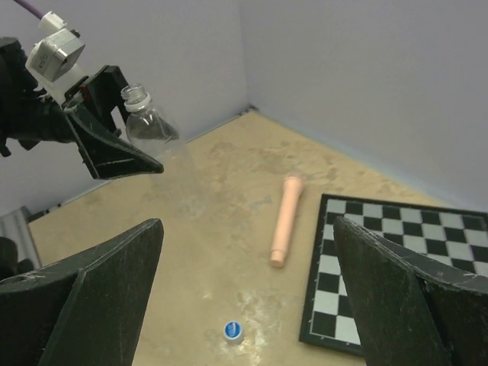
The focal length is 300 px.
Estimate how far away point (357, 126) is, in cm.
74.1
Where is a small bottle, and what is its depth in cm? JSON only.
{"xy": [153, 133], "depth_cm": 35.9}
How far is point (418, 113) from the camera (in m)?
0.605
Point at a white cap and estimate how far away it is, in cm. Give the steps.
Position in the image: (232, 329)
Endpoints: (233, 321), (233, 344)
Apparent size = 344 - 321 = 23 px
Physical size: about 3.4 cm
Depth = focal length * physical size / apparent size = 300 * 3.4 / 23 = 44.3 cm
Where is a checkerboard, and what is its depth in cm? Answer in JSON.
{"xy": [447, 235], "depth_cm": 53.8}
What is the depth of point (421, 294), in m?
0.073
